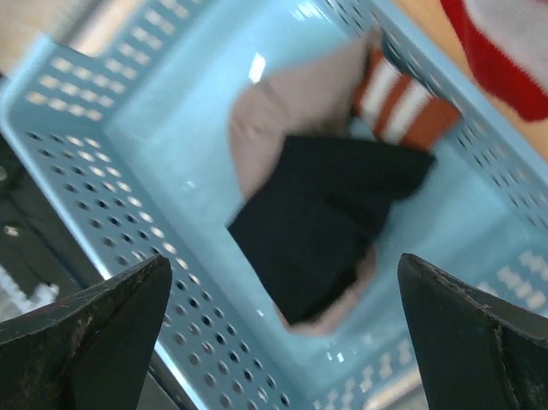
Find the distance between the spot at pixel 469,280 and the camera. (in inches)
9.3 inches.

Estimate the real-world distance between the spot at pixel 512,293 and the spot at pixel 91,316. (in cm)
19.1 centimetres.

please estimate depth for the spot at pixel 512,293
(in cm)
18.7 centimetres.

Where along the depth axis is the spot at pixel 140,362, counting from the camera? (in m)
0.119 metres.

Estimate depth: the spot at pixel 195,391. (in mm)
211 millimetres.

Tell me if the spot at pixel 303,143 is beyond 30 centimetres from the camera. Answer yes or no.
No.

